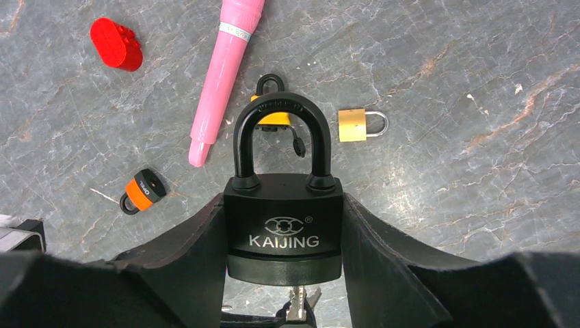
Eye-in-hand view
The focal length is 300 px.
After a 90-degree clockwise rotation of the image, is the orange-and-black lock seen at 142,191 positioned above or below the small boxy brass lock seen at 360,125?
above
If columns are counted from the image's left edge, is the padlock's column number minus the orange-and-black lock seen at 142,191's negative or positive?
positive
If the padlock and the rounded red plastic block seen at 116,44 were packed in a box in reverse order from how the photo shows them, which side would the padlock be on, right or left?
left
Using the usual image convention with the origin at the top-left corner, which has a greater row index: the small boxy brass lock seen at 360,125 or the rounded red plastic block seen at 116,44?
the small boxy brass lock
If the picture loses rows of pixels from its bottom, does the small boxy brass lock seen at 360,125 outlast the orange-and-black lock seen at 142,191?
yes
